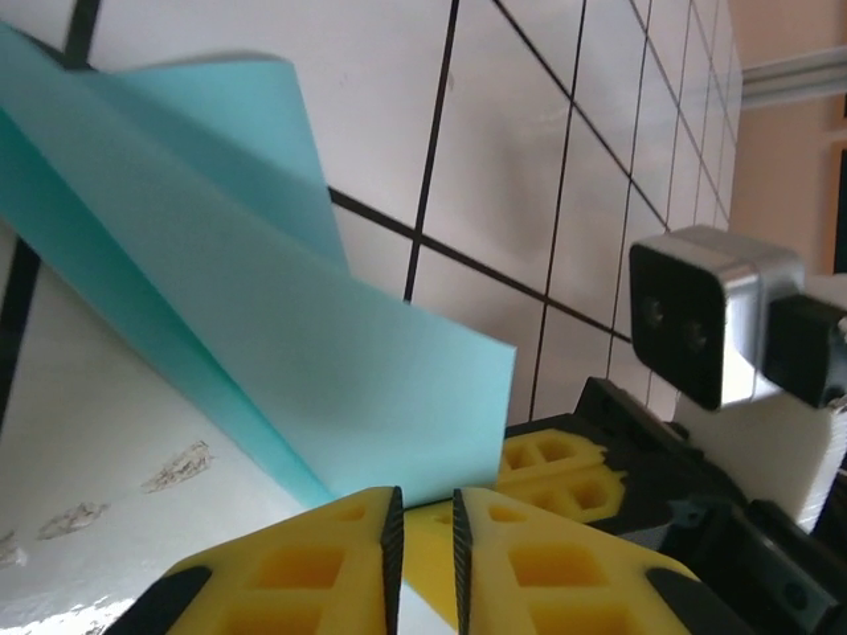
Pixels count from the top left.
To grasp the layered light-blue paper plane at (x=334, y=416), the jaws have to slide left.
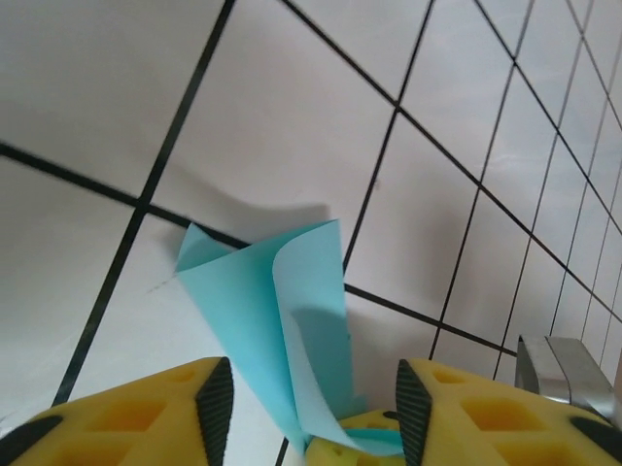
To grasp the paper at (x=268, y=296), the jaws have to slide left.
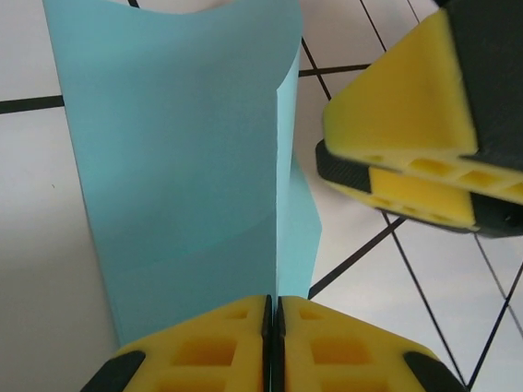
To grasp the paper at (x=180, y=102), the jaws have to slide left.
